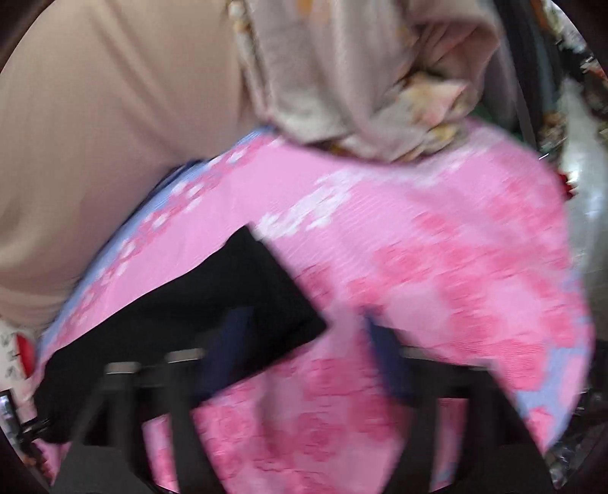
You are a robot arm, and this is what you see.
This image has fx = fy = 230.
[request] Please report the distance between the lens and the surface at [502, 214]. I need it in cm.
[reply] 15.8 centimeters.
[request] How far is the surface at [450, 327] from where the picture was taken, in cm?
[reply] 10.4 centimeters.
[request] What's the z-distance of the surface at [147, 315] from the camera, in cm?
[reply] 17.2 centimeters.
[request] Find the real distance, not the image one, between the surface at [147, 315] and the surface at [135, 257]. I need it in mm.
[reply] 238 millimeters.
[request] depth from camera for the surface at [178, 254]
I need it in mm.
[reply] 276 millimeters.
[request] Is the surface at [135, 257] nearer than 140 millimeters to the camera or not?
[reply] No.
